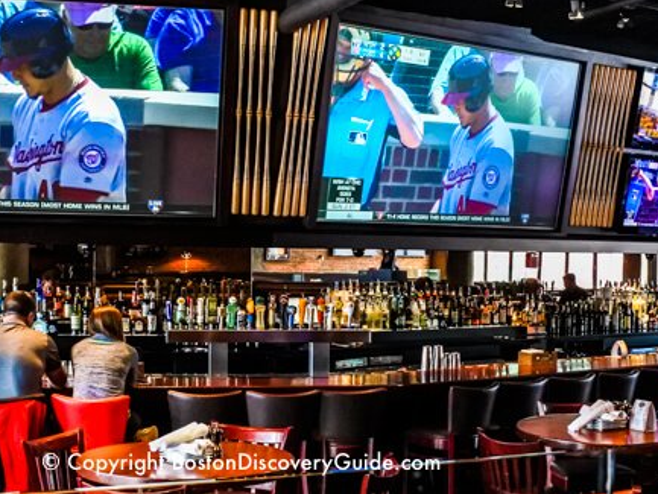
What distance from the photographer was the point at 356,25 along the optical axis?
7595mm

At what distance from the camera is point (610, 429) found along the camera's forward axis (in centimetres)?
568

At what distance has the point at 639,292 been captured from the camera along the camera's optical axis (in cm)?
1120

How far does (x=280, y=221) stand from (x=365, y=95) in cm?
113

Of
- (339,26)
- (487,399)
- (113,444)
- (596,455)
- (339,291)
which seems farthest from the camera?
(339,291)

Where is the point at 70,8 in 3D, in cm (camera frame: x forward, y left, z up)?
(686, 172, 159)

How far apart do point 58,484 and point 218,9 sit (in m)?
3.78

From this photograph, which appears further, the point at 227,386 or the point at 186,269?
the point at 186,269

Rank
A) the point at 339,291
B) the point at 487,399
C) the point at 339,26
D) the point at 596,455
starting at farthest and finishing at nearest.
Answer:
1. the point at 339,291
2. the point at 339,26
3. the point at 487,399
4. the point at 596,455

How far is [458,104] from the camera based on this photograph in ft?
27.4

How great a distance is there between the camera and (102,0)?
6.89m

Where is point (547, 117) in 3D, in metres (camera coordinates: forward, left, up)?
(8.97, -1.82, 1.08)

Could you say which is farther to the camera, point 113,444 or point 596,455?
point 113,444

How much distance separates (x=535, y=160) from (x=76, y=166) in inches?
155

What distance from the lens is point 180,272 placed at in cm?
1309

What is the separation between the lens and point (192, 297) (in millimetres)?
8251

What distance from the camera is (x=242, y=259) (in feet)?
44.6

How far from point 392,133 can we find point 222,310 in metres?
1.92

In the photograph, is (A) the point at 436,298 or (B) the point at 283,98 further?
(A) the point at 436,298

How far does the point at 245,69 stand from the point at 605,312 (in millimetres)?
4983

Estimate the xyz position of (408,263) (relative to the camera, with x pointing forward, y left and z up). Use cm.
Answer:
(1455, -108, -23)

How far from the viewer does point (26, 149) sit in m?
7.01

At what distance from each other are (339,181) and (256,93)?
3.13ft
